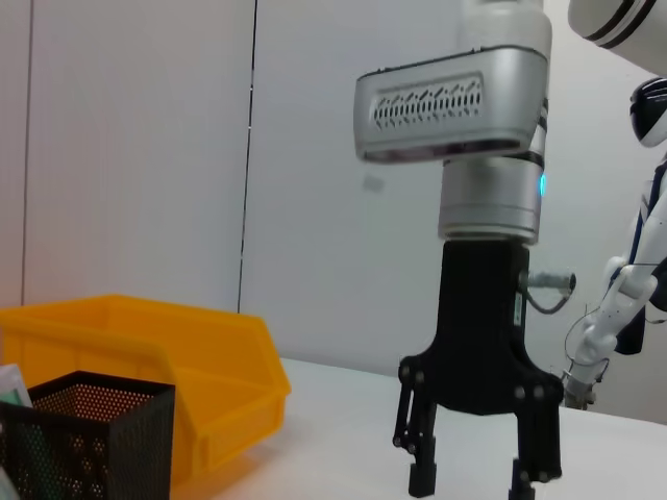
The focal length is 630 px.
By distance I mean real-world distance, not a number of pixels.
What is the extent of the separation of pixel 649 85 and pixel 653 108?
0.072 m

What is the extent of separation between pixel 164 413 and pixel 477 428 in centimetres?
40.3

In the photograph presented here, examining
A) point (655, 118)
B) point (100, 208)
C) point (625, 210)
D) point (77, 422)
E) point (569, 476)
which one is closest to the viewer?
point (77, 422)

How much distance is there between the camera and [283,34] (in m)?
0.911

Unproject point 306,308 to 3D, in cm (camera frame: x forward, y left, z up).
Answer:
(91.7, 2.8, -8.1)

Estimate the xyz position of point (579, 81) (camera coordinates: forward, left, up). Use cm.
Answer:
(224.5, -88.7, 60.1)

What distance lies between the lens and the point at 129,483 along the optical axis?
35.1 centimetres

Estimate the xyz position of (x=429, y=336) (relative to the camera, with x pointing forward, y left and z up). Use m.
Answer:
(0.857, -0.139, -0.114)

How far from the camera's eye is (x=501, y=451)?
617 millimetres

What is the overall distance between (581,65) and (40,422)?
229.8cm

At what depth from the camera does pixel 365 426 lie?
25.94 inches

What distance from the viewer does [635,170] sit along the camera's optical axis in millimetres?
2203

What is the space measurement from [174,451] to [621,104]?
2186mm

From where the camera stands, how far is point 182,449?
449 millimetres

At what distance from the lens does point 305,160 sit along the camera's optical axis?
90.9cm

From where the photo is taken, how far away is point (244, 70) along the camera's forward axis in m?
0.914

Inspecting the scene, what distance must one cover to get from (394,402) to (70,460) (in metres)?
0.467

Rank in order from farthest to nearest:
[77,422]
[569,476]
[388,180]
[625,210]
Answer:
1. [625,210]
2. [388,180]
3. [569,476]
4. [77,422]

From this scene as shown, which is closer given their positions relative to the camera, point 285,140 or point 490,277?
point 490,277

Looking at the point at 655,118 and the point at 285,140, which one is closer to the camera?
the point at 285,140

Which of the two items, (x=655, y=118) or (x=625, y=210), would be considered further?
(x=625, y=210)

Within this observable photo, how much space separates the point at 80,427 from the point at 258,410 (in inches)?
8.13

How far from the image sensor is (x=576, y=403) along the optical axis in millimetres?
1947
